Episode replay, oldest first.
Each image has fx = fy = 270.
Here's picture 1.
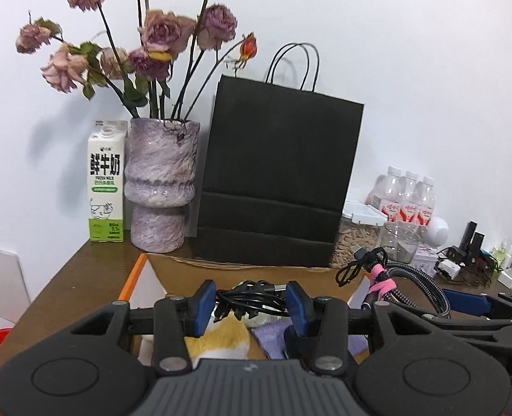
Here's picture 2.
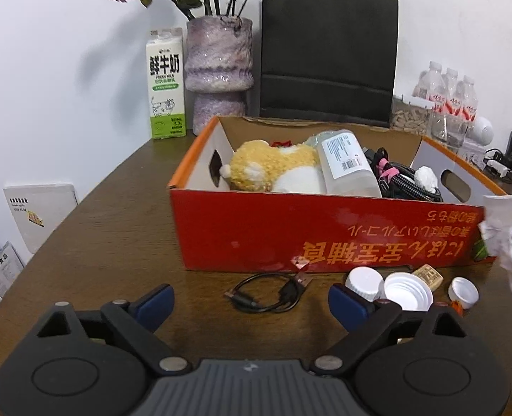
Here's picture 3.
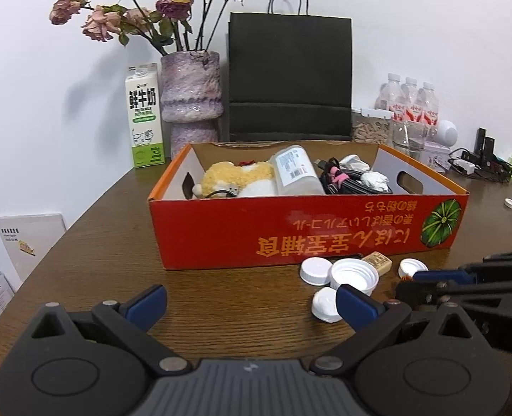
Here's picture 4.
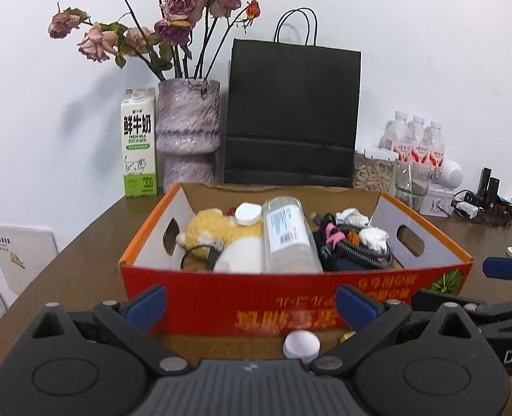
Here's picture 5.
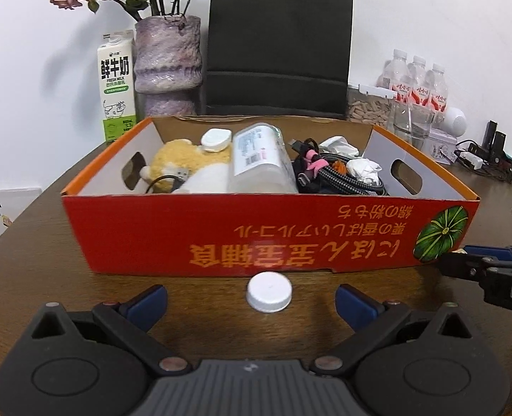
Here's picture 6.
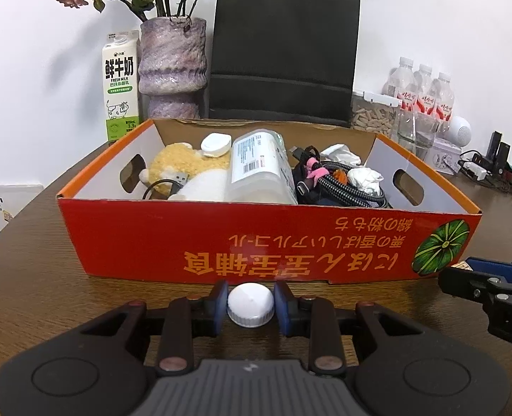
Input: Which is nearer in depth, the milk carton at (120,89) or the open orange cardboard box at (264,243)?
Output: open orange cardboard box
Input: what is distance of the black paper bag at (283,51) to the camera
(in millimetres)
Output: 406
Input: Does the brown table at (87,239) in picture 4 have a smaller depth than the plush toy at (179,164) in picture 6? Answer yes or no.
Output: No.
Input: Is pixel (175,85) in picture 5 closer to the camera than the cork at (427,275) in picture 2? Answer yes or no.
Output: No.
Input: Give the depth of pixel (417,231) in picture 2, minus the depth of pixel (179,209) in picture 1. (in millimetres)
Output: -299
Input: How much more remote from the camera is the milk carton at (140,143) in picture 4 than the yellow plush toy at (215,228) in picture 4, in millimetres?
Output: 214
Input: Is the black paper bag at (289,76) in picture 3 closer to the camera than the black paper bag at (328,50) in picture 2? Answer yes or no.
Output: No.
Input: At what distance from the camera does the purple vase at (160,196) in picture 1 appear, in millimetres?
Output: 423
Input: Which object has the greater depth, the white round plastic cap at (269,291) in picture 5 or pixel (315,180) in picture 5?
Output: pixel (315,180) in picture 5
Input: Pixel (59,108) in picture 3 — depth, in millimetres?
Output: 570
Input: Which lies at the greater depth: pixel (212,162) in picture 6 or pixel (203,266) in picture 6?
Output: pixel (212,162) in picture 6
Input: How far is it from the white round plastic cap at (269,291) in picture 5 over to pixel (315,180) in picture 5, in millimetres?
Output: 118
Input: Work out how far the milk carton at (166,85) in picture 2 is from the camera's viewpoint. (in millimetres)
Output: 465
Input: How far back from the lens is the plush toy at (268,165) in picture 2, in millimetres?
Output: 265
